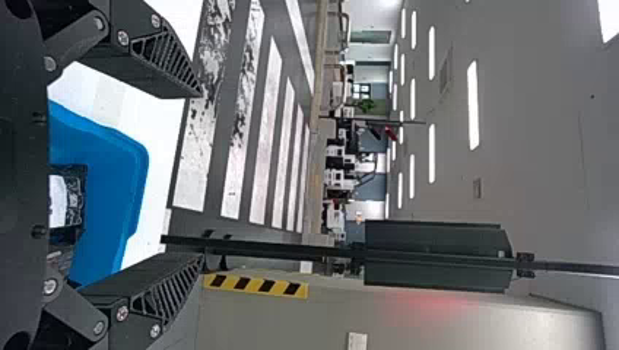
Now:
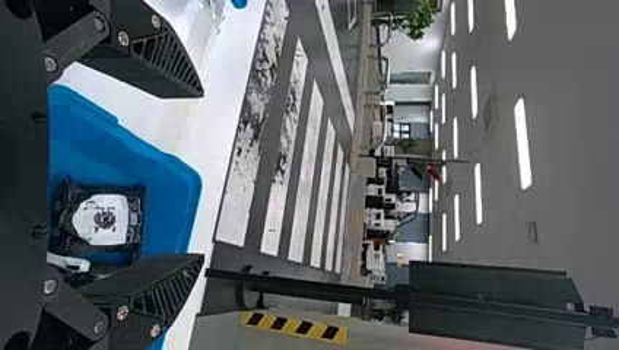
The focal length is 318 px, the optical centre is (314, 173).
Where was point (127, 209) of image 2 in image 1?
[65, 190]
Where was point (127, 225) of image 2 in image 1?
[66, 207]
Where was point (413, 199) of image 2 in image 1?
[372, 159]
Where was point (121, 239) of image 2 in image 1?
[59, 222]
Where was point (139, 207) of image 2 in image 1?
[79, 188]
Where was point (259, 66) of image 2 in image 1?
[211, 20]
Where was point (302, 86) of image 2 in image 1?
[259, 44]
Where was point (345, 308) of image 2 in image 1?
[307, 265]
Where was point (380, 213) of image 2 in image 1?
[339, 174]
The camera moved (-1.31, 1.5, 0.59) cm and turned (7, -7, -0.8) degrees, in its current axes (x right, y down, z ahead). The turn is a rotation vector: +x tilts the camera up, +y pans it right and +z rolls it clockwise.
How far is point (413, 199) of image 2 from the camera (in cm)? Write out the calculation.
Match in image 1: (372, 159)
Lens distortion: small
Without the rotation = (372, 159) rotated by (-7, 7, 0.8) degrees = (413, 199)
Parallax in x = 413 − 413 = 0 px, too small to triangulate
Estimated depth ≈ 1066.8 cm
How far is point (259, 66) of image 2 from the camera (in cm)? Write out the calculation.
Match in image 1: (211, 20)
Lens distortion: small
Without the rotation = (211, 20) rotated by (-7, 7, 0.8) degrees = (258, 68)
Parallax in y = 68 − 66 = 2 px, too small to triangulate
Estimated depth ≈ 247.2 cm
